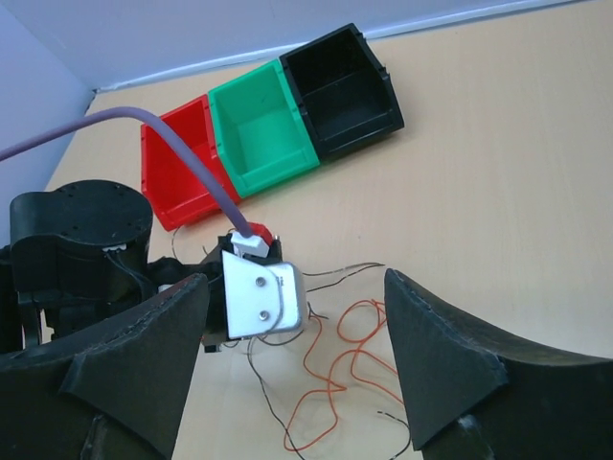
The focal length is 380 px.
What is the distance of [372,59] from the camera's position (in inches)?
19.52

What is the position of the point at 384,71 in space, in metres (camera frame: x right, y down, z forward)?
(0.097, -0.205, 0.478)

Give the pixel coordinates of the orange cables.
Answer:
(356, 353)

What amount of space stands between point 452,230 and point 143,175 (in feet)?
1.371

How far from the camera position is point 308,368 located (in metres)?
0.411

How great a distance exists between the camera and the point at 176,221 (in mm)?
535

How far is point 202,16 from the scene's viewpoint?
0.681 meters

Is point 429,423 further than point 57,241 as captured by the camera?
No

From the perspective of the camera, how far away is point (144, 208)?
0.739 ft

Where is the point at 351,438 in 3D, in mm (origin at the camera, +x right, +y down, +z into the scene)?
(42, 200, 366)

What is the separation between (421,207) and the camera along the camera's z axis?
1.505 feet

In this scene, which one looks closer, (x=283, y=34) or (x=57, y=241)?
(x=57, y=241)

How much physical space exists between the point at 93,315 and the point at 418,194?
1.220ft

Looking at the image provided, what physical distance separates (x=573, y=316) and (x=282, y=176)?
1.187ft

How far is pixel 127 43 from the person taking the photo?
756 millimetres

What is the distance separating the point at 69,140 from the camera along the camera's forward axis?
0.828 meters

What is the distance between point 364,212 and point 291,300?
280 millimetres

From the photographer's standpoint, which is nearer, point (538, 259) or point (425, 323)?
point (425, 323)
